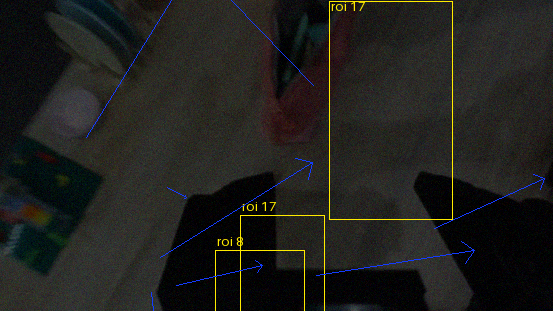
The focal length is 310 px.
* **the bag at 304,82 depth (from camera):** 388 mm
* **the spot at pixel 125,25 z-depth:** 442 mm
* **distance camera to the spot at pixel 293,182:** 451 mm
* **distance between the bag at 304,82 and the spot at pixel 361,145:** 133 mm
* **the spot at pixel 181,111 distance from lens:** 492 mm
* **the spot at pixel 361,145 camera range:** 453 mm
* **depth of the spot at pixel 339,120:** 464 mm
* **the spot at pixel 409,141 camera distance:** 447 mm
